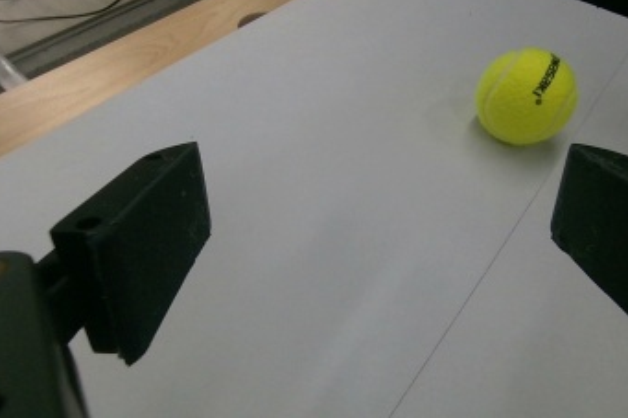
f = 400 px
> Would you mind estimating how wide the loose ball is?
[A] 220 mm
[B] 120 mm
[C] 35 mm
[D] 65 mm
[D] 65 mm
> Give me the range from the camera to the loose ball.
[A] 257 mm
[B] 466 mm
[A] 257 mm
